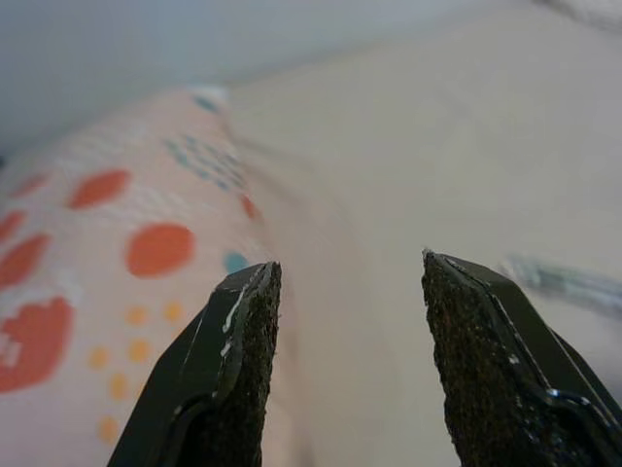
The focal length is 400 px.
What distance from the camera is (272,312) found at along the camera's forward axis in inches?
3.90

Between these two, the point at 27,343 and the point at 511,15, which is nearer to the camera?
the point at 27,343

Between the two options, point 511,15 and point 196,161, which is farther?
point 511,15

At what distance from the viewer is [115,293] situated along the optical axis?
12.30 inches

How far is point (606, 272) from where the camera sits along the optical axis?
40.6 cm

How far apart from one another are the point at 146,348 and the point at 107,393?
3.6cm

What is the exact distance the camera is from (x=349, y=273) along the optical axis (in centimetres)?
48.2

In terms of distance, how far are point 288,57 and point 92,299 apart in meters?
0.766

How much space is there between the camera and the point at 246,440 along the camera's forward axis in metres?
0.072

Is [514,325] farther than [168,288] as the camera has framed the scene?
No

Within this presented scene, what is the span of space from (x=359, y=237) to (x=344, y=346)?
0.152 meters

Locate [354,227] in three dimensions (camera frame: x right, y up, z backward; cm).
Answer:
(5.5, 0.8, -53.2)

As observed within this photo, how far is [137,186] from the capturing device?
1.298ft

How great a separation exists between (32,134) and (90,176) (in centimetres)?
65.4

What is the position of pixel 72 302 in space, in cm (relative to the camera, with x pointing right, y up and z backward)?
(-18.7, -5.4, -30.8)

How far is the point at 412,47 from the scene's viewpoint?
2.830ft

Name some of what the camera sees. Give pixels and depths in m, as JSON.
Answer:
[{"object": "pillow", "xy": [88, 244], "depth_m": 0.344}]

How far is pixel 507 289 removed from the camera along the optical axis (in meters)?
0.076
